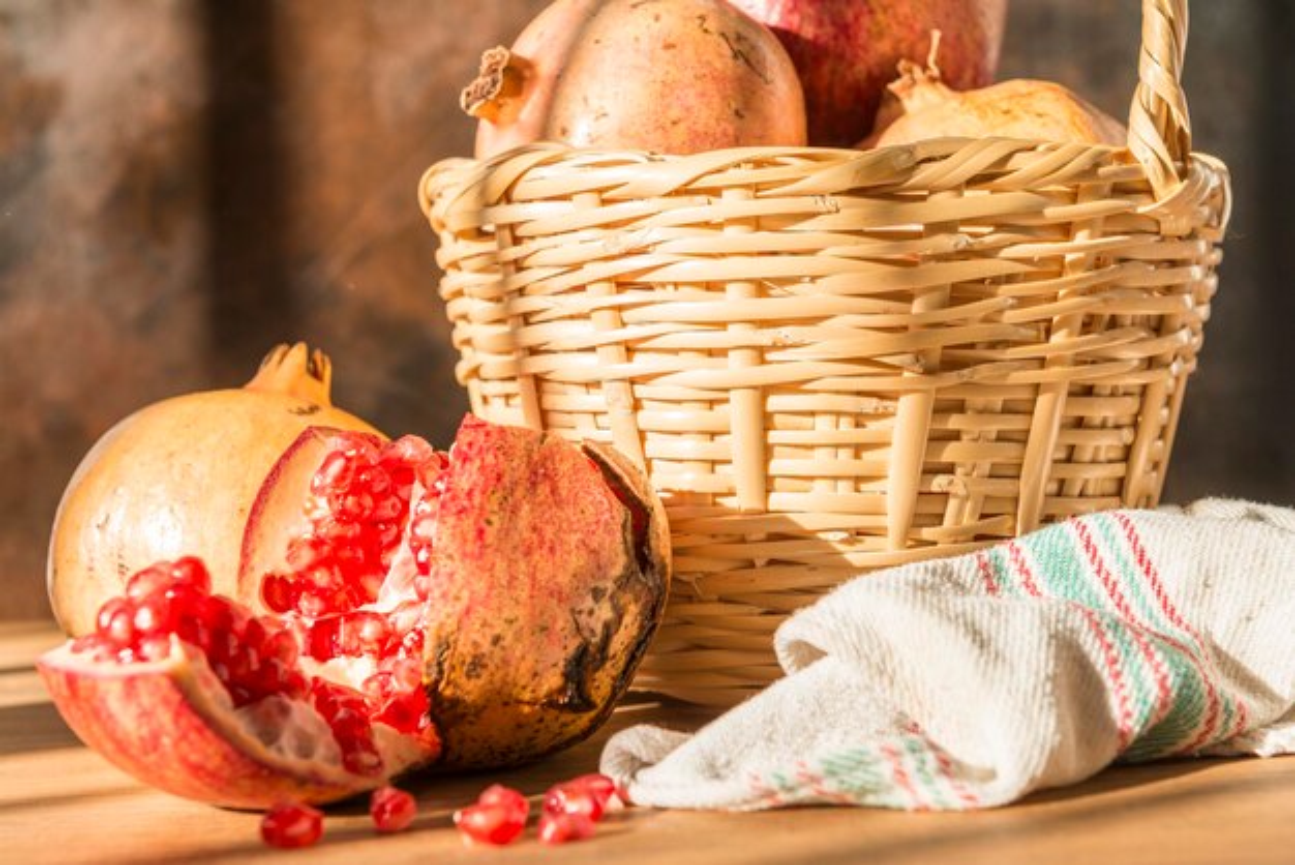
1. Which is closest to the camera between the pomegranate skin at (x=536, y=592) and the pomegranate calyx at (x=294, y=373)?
The pomegranate skin is nearer the lens.
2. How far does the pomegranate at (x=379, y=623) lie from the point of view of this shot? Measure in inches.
Looks like 22.8 in.
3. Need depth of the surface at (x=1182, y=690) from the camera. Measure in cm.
56.1 cm or so.
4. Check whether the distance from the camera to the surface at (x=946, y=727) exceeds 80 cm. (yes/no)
no
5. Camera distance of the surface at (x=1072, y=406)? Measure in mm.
It's 635 mm away.
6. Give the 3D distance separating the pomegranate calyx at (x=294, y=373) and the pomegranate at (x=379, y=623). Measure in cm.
Around 22.6 cm, point to point.
